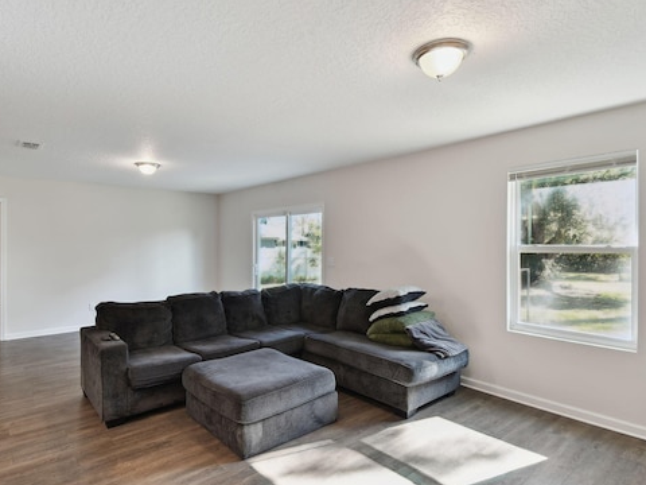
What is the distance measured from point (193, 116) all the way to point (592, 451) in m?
3.75

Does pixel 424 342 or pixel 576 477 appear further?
pixel 424 342

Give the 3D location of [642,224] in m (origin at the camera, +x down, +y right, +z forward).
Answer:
(-0.13, 2.30, 2.99)

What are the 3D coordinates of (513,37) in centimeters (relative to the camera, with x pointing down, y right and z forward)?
(-102, 93, 199)

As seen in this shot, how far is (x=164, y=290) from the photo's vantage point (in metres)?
7.08

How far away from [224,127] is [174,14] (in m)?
1.66

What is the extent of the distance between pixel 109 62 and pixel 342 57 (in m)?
1.31

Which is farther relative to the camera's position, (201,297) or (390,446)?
(201,297)

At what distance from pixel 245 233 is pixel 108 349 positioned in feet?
14.2

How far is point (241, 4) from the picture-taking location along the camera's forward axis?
1621 millimetres

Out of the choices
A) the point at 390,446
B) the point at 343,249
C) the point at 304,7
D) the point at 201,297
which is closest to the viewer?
the point at 304,7

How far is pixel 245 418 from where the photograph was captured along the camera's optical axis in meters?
2.45

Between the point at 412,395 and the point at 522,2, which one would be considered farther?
the point at 412,395

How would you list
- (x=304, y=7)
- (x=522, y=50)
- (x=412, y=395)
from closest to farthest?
(x=304, y=7), (x=522, y=50), (x=412, y=395)

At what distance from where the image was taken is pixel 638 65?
2360 millimetres

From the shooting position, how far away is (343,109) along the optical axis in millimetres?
2978

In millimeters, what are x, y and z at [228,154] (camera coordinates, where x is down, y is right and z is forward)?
(-1005, -1098, 4295)

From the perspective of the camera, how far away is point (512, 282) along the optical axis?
367 centimetres

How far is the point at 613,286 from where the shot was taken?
3177 millimetres

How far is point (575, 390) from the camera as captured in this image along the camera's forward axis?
327 cm

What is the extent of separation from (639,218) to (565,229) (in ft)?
1.62

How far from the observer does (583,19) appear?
187 centimetres

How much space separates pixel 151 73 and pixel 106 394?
2.33 meters
